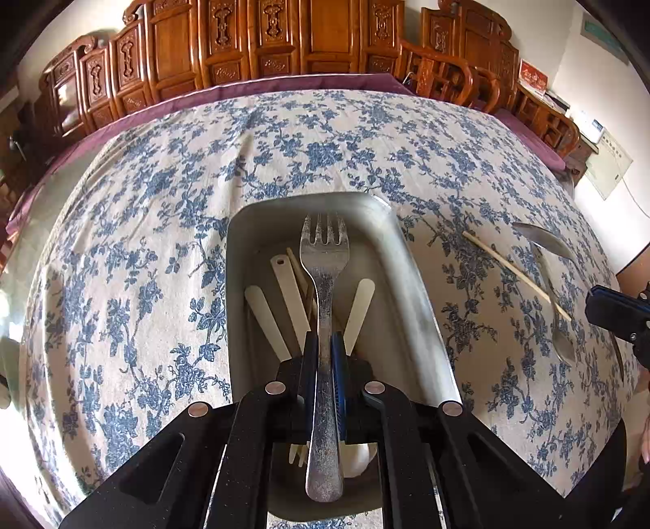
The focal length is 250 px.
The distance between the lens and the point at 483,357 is 17.9 centimeters.
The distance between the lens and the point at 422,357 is 15.8 centimeters.
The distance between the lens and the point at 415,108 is 42.6 centimeters.
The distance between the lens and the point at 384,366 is 17.5 centimeters.
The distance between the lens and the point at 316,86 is 72.0 centimeters.
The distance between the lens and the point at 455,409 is 6.3 centimeters.
